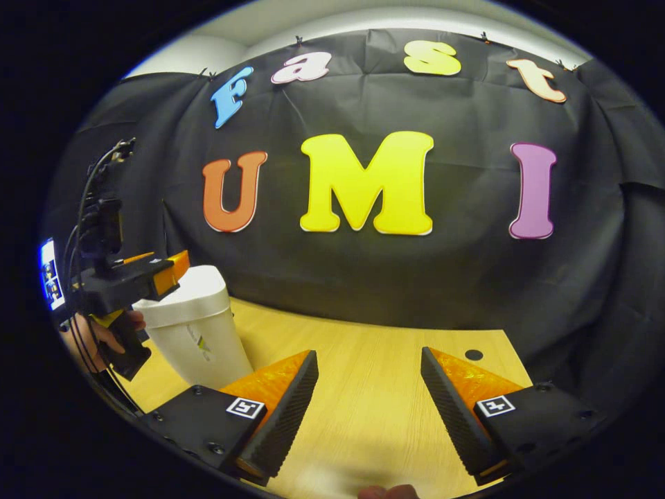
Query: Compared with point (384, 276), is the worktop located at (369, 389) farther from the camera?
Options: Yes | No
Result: No
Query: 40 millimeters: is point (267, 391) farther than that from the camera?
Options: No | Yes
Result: Yes
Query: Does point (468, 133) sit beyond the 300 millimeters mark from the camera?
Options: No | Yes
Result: Yes
